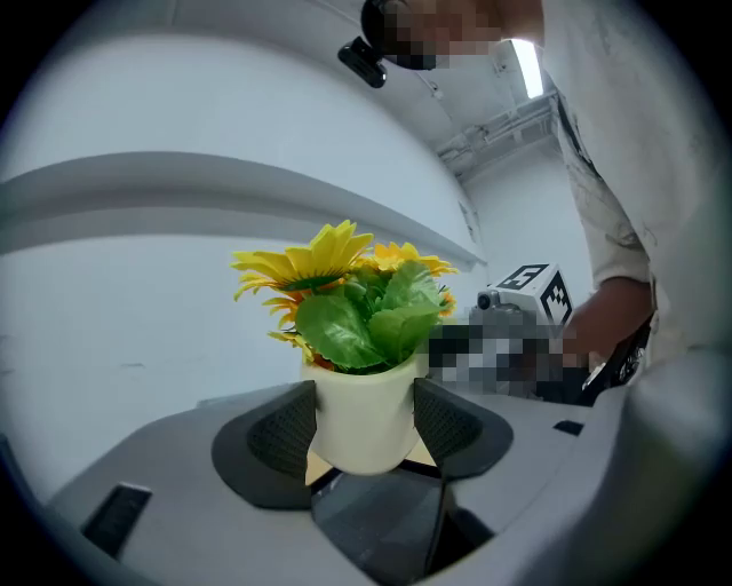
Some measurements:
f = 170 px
| the small white pot at (364,413) depth (from camera) | 90 millimeters. |
| farther from viewpoint the surface at (366,208) vs the surface at (259,388) | The surface at (366,208). |
| farther object (the surface at (410,235) | the surface at (492,163)) | The surface at (492,163). |
| the surface at (422,168) camera distance | 1239 millimeters. |
| depth offset the surface at (229,207) relative to the surface at (427,419) | 356 millimeters. |
